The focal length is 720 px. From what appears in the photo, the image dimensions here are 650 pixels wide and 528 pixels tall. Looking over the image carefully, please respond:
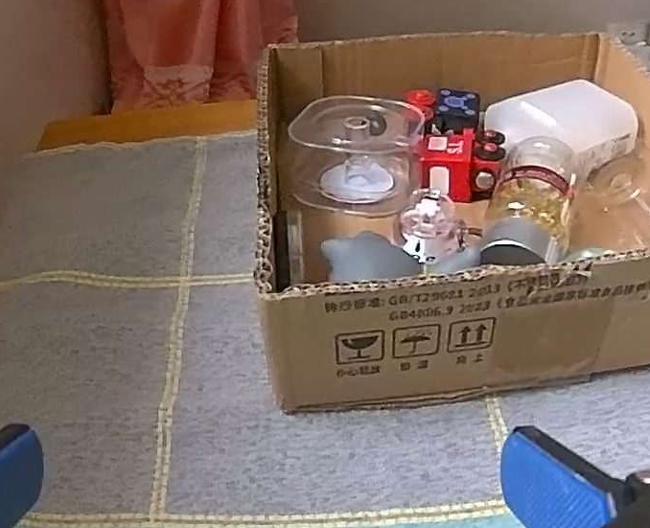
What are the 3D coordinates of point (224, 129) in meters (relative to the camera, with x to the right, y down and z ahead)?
(-0.073, -0.099, 0.519)

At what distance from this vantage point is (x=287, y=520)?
0.290 metres

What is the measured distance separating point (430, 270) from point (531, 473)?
20.3 centimetres

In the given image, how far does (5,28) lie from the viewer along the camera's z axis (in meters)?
0.590

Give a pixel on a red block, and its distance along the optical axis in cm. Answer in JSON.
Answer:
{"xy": [449, 167], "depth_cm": 40.3}

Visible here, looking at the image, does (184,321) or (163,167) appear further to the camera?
(163,167)

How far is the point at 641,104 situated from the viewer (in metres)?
0.434

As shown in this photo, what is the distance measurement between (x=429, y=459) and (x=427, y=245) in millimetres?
99

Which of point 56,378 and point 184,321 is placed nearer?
point 56,378

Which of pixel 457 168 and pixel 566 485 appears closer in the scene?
pixel 566 485

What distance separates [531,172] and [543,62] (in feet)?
0.523

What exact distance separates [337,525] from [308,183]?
20.0 cm

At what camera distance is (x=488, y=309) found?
0.965 feet

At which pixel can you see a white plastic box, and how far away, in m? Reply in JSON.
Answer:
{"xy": [564, 114], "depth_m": 0.416}

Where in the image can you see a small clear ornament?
(429, 224)

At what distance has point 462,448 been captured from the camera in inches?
12.33

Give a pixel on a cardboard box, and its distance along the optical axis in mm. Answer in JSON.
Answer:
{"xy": [521, 339], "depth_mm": 308}

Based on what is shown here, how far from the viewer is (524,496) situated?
125 millimetres

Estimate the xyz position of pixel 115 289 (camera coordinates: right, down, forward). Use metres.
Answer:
(-0.118, 0.015, 0.392)

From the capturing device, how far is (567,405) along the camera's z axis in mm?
328

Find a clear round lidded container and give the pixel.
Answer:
[353, 157]

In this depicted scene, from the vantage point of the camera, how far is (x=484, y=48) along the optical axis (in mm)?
482
